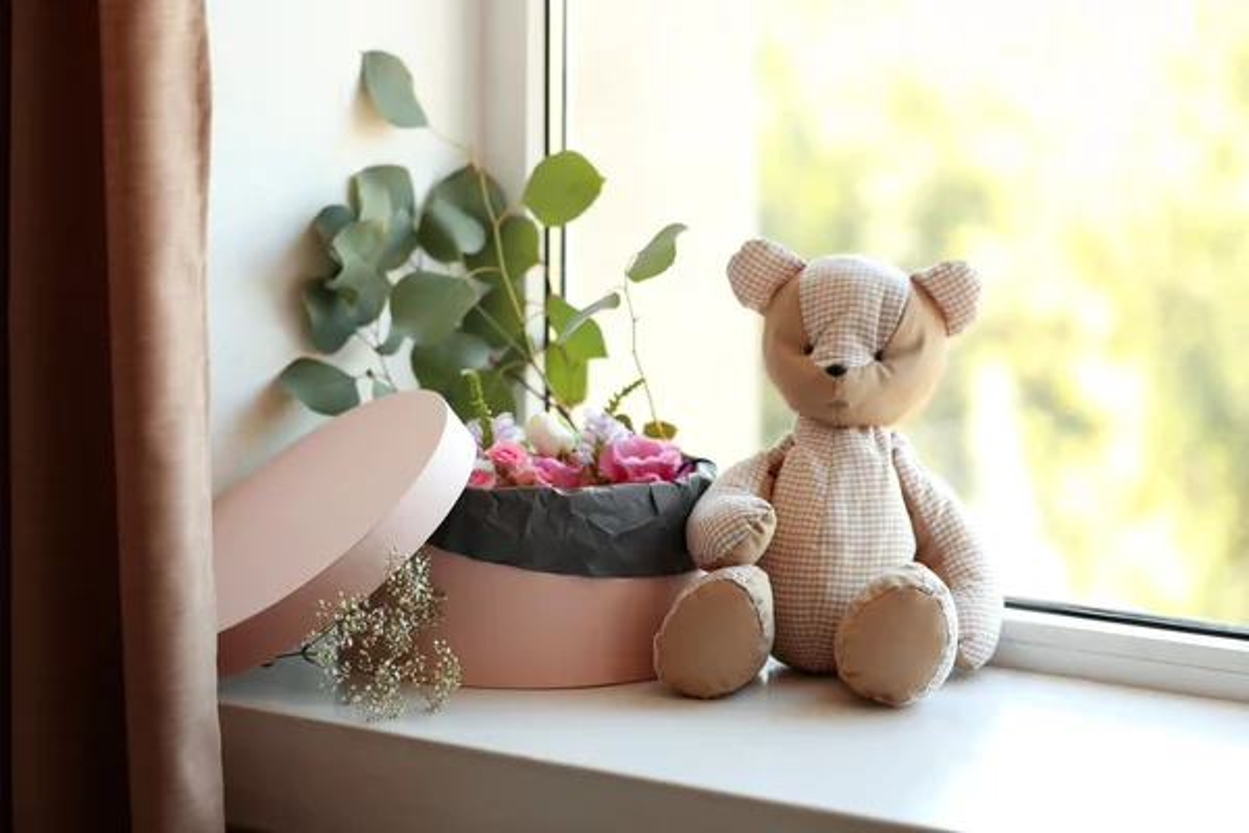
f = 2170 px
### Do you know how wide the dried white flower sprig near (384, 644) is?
~0.10 m

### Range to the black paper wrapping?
~1.34 m

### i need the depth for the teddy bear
~1.36 m

